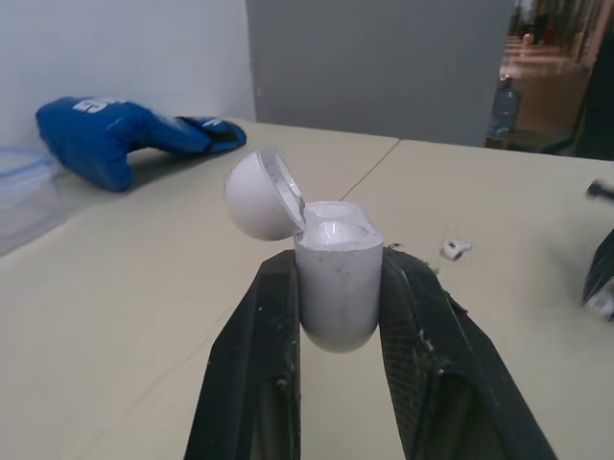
What's the depth of point (x=59, y=236) in this frame in m?
0.402 meters
How far from the camera would you say point (x=131, y=195) is in m?
0.483 meters
How far would I have to move to get from point (x=131, y=195) to point (x=385, y=302) in a straight line in m?
0.472 meters
